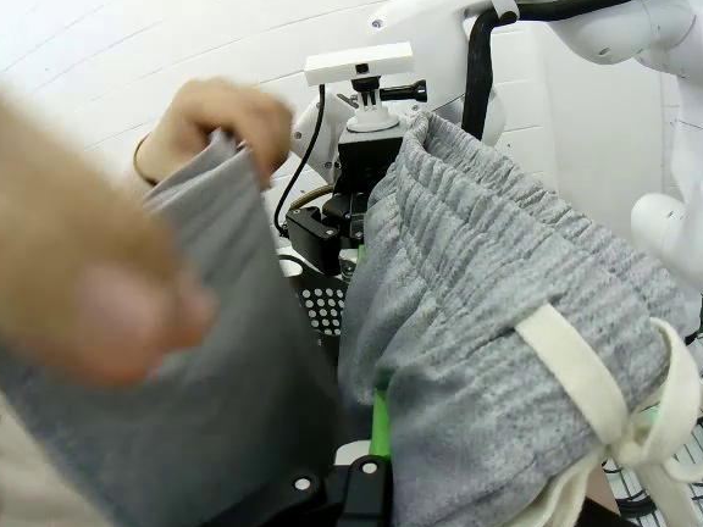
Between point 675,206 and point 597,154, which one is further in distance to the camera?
point 597,154

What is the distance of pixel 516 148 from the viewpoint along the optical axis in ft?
5.154

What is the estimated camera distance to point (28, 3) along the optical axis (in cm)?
132.0

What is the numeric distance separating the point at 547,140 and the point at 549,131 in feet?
0.131

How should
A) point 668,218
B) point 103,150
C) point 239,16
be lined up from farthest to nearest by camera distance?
point 103,150 > point 239,16 > point 668,218

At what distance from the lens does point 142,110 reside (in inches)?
61.70

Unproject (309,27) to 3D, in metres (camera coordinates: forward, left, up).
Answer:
(1.422, 0.152, 0.845)

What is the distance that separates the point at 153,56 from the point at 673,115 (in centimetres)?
212.3

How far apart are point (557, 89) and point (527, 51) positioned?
18.2cm

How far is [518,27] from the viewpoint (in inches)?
53.09

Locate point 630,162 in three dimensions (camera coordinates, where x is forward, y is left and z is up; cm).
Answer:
(153.8, -114.8, 42.3)

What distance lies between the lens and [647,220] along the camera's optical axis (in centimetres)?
62.2

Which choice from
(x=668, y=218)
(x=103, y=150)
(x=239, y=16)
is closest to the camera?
(x=668, y=218)

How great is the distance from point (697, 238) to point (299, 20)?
141.2 centimetres

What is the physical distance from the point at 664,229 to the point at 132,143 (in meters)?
1.809

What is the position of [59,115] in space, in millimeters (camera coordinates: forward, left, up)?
(1574, 1290, 662)

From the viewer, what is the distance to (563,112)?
1.482 meters

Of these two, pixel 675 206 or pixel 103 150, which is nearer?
pixel 675 206

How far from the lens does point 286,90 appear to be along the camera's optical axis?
1523 mm

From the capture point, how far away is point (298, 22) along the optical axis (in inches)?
55.67

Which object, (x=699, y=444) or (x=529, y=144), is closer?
(x=699, y=444)

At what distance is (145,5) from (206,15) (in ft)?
0.884

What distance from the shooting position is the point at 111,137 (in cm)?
161.9
